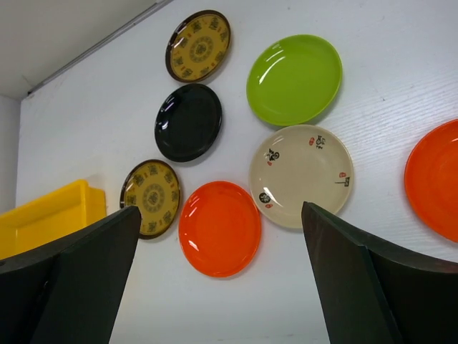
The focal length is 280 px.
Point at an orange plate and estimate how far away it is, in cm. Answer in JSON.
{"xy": [220, 221], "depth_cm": 46.2}
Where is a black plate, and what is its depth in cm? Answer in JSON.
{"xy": [189, 116], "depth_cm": 53.1}
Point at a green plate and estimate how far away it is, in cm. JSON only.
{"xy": [295, 79], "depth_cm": 44.6}
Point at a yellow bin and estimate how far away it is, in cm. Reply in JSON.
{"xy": [61, 213], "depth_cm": 66.5}
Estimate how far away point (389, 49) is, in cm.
39.5
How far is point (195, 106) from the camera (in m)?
0.53
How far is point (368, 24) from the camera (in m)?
0.41
